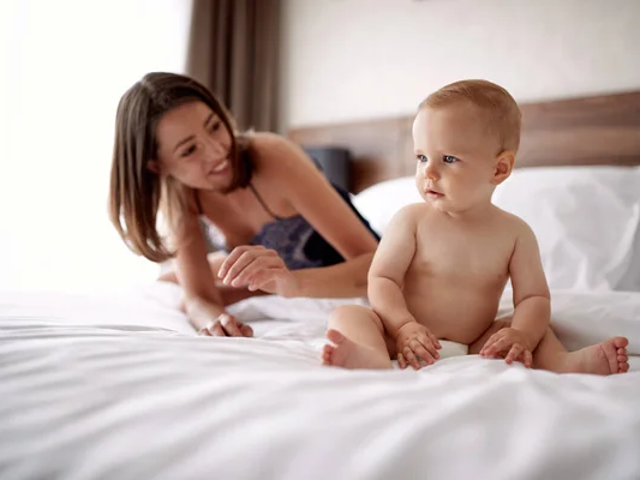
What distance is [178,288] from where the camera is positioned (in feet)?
5.21

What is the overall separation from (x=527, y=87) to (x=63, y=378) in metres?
1.92

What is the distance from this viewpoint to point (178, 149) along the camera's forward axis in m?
1.22

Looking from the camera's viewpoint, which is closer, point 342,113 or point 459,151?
point 459,151

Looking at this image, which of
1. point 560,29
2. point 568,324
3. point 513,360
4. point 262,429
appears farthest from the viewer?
point 560,29

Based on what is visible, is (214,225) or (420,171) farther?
(214,225)

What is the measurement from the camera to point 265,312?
134 centimetres

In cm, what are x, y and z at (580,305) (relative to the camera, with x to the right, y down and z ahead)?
(48, 12, 101)

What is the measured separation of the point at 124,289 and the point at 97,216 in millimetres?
710

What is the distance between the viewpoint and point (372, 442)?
45cm

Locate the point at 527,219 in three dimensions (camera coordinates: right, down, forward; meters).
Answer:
(0.58, -0.06, 1.54)

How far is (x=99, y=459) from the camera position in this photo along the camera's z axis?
47 cm

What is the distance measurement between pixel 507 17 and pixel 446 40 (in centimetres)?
25

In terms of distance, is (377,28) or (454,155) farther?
(377,28)

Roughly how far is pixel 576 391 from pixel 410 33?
6.89ft

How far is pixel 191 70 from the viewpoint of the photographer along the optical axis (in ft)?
8.70

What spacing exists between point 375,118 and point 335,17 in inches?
22.8

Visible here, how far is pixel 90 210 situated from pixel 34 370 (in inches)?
65.4

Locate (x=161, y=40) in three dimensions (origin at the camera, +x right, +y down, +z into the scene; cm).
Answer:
(-72, -91, 253)

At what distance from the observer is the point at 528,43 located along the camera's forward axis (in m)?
2.02

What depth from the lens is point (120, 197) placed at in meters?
1.30

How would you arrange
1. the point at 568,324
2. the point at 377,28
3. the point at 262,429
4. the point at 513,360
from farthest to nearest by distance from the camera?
1. the point at 377,28
2. the point at 568,324
3. the point at 513,360
4. the point at 262,429

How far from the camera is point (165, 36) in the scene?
255cm
